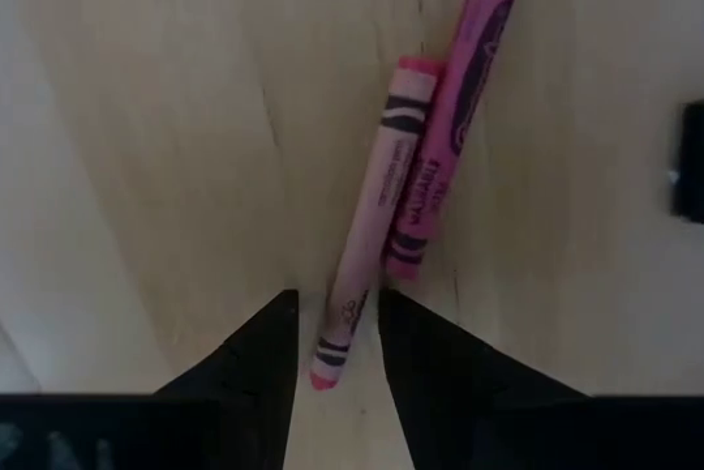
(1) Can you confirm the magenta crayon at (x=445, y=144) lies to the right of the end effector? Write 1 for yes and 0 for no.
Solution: 1
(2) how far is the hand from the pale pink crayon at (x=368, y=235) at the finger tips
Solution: 22 mm
